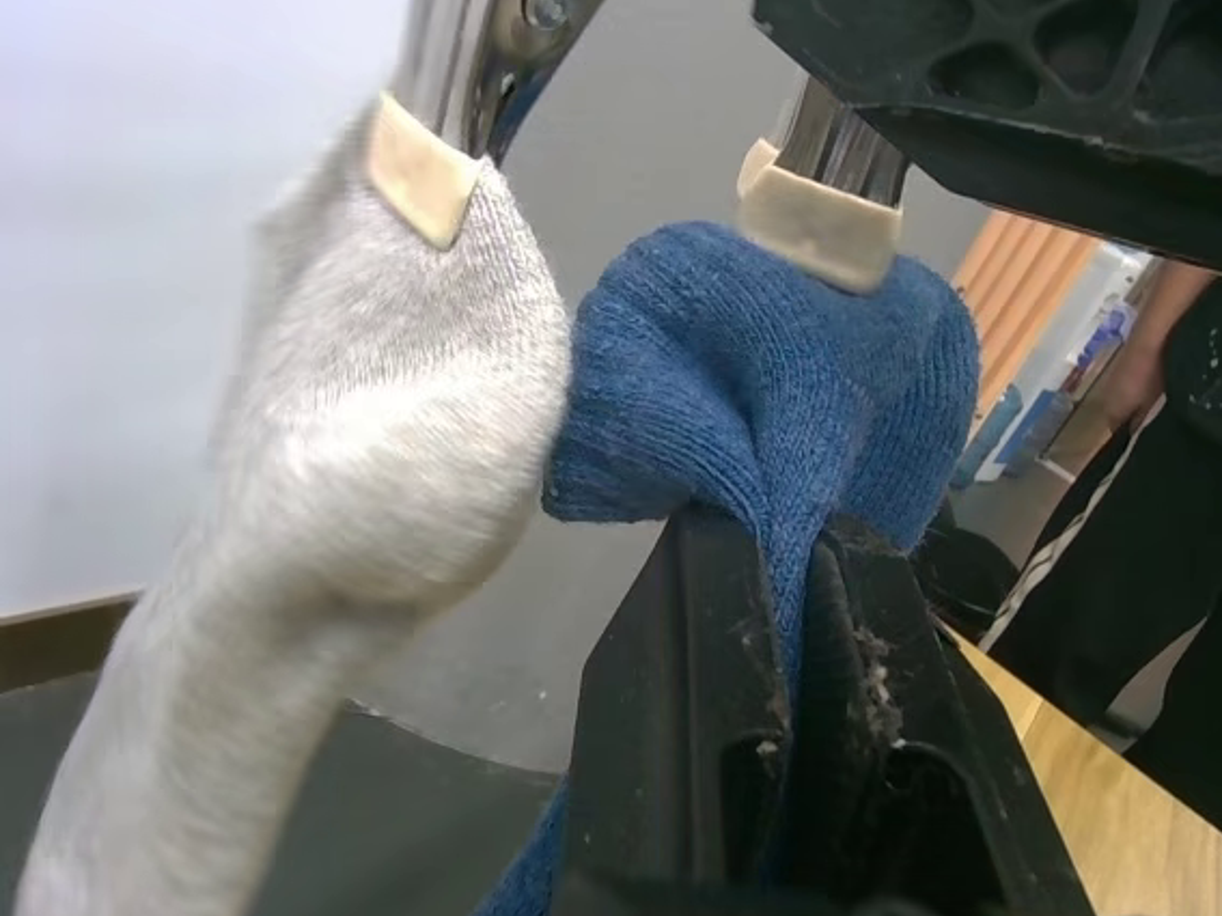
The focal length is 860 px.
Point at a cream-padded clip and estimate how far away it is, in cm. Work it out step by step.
Location: (841, 236)
Edge pixels: (738, 182), (892, 260)
Apparent span = √((892 − 738)² + (260 − 182)²) = 173 px
Real span ≈ 2.2 cm
Distance from the camera = focal length × real span / apparent span = 860 × 2.2 / 173 = 10.9 cm
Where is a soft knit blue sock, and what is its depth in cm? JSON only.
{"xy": [764, 393], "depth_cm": 9.3}
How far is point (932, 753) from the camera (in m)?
0.06
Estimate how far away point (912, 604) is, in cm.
7.5
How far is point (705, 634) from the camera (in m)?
0.07
